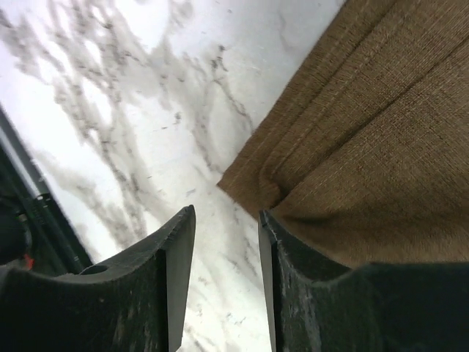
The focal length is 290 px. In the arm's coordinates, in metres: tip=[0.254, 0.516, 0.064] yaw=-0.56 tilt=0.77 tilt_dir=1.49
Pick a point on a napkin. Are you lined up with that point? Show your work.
Napkin: at (366, 146)
Spot straight below the gripper: (252, 196)
Gap right in the image ≈ 0.064 m
Gap up in the image ≈ 0.033 m
Image right, in the arm's axes = (cos(yaw), sin(yaw)) = (cos(-0.56), sin(-0.56)) = (0.847, -0.531)
Image up, in the arm's axes = (-sin(yaw), cos(yaw)) = (0.531, 0.847)
Move = gap right × image right + gap up × image up = 0.064 × (0.847, -0.531) + 0.033 × (0.531, 0.847) = (0.072, -0.006) m
Target = tip + move = (0.254, 0.516) + (0.072, -0.006) = (0.326, 0.510) m
Length of the move = √(0.072² + (-0.006)²) = 0.072 m
Lined up (within 0.02 m)? 0.072 ≥ 0.02, so no
